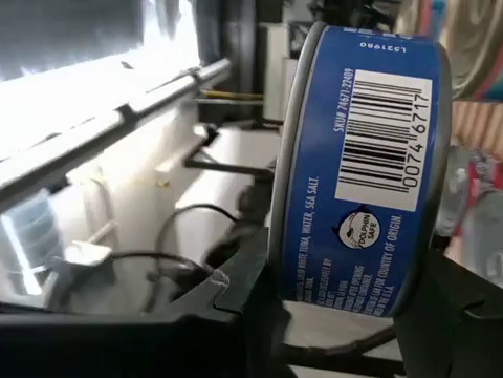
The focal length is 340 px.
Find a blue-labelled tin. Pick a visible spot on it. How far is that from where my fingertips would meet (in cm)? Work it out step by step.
Where the fingertips would meet: at (336, 244), depth ≈ 10.9 cm
Blue-labelled tin: at (363, 180), depth ≈ 7.3 cm
Ahead = object depth − fingertip depth = 7.3 − 10.9 = -3.6 cm
Right of the fingertips ≈ 0.2 cm
Down from the fingertips ≈ -2.0 cm
Total distance = √(ahead² + right² + down²) = √((-3.6)² + 0.2² + (-2.0)²) = 4.1 cm
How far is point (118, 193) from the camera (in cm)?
313.0
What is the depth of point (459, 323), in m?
0.060
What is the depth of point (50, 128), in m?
2.158
